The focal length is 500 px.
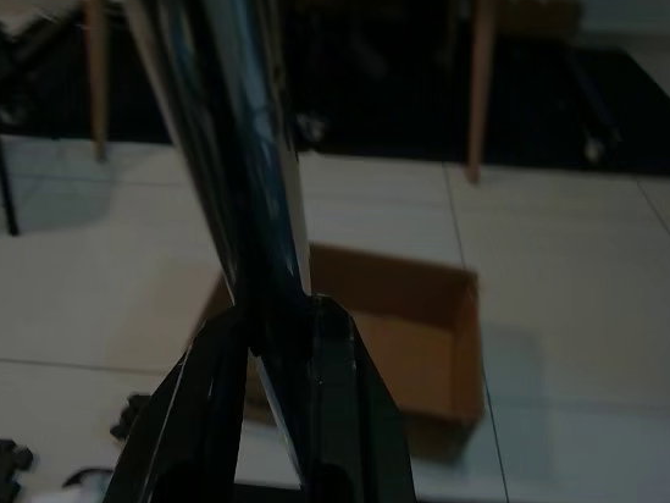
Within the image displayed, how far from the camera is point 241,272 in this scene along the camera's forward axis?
0.267ft

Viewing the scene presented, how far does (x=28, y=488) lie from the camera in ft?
2.671

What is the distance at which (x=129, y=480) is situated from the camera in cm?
6.3

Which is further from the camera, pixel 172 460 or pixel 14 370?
pixel 14 370

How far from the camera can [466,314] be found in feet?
3.063

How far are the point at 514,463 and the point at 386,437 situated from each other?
946 mm

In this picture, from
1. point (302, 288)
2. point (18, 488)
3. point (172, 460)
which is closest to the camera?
point (172, 460)

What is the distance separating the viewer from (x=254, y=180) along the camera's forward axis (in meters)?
0.071

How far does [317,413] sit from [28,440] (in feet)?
3.348

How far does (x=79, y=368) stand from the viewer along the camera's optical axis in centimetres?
96.2

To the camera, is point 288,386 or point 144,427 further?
point 288,386

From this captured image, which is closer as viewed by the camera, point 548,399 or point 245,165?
point 245,165

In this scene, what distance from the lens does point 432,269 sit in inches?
37.01

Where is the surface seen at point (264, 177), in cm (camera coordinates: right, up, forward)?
(-1.0, 1.1, 7.2)

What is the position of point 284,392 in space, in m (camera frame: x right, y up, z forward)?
(-0.010, -0.030, 0.103)

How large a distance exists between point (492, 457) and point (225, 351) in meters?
0.934

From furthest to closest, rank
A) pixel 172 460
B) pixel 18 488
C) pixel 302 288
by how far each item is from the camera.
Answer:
pixel 18 488 > pixel 302 288 > pixel 172 460

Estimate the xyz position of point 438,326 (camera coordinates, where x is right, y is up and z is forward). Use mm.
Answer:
(224, -164, 1055)

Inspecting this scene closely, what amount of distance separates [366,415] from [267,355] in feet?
0.097

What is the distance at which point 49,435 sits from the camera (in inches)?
34.38

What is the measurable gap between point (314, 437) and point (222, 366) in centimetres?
2.2

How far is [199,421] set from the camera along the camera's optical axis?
70 millimetres

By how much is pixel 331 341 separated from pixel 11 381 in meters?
1.087
